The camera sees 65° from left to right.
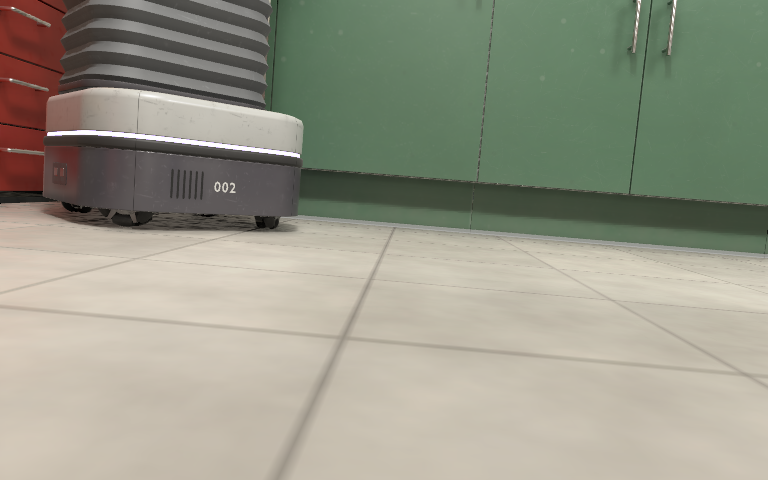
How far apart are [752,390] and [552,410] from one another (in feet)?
0.555

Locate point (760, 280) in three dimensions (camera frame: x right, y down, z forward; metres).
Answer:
(0.699, 0.075, 1.126)

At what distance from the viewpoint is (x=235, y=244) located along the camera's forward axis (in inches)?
40.08

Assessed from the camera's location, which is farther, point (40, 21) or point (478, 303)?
point (40, 21)

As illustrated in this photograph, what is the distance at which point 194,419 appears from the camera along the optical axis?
28.5cm

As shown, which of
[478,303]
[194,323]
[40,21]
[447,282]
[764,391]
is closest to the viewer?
[764,391]

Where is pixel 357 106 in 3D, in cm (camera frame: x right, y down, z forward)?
(-7.5, -37.8, 171.9)

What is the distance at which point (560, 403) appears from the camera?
1.147 ft

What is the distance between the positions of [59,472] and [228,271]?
509 mm

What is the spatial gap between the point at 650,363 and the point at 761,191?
151.1cm

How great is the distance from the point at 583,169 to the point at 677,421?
1456mm

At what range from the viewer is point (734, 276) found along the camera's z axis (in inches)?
45.71

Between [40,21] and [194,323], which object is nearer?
[194,323]

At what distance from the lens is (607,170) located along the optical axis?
170.1 centimetres

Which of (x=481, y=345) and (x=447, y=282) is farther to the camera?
(x=447, y=282)

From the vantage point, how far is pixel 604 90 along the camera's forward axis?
1.684 meters

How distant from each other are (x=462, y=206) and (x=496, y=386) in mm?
1443

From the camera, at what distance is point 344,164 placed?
5.690ft

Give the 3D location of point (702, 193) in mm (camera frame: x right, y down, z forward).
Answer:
(889, -130, 1694)

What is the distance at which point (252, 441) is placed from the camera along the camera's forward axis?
266mm

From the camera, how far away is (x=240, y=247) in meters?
0.981

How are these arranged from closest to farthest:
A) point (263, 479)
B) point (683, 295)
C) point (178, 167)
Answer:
point (263, 479) → point (683, 295) → point (178, 167)

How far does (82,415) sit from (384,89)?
5.004ft
